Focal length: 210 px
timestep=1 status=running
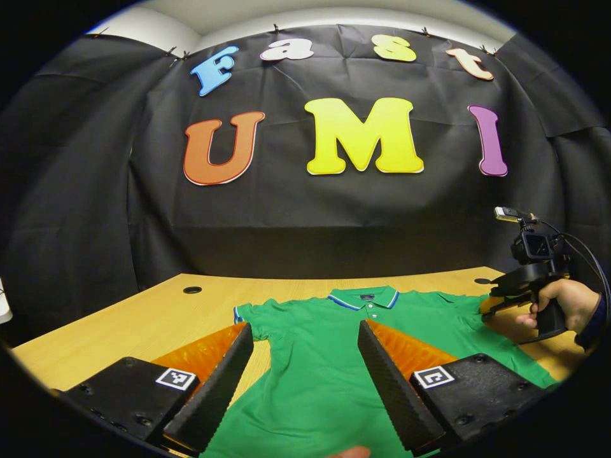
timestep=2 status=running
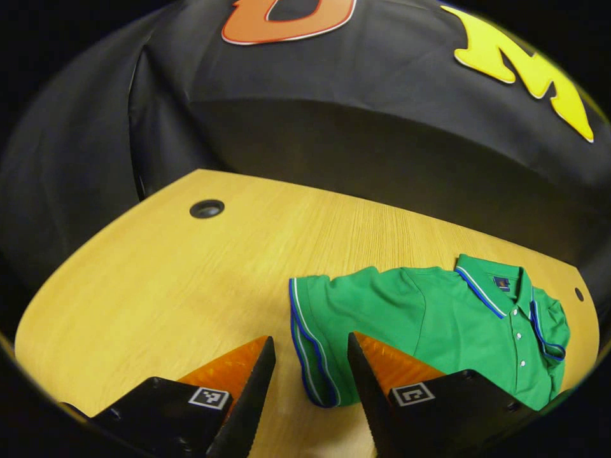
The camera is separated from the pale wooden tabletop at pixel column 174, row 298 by 164mm.
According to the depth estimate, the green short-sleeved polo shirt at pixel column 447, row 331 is 141mm from the camera.
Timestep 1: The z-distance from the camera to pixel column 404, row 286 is 466mm.
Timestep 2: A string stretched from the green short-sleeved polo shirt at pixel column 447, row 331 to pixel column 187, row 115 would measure 539mm.
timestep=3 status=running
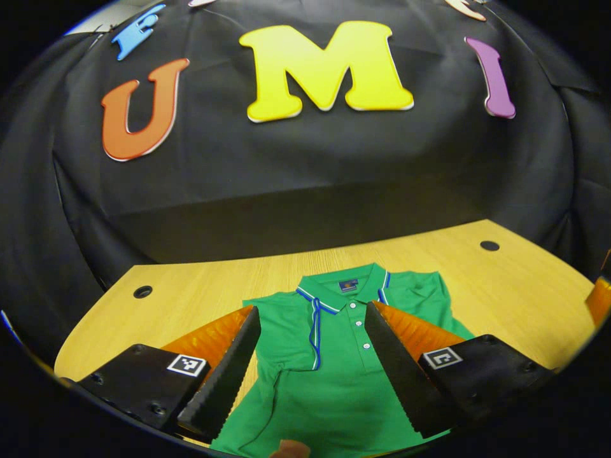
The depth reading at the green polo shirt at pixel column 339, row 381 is 170mm.
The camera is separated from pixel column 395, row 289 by 306mm.
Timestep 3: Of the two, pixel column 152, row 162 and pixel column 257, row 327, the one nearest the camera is pixel column 257, row 327.
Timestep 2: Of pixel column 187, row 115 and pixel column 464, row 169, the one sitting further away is pixel column 187, row 115.
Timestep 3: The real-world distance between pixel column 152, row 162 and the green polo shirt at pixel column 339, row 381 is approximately 541mm.
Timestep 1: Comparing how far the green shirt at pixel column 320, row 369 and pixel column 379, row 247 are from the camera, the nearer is the green shirt at pixel column 320, row 369.
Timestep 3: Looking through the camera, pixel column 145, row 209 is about 359mm away.
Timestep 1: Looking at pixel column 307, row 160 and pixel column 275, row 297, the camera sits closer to pixel column 275, row 297.
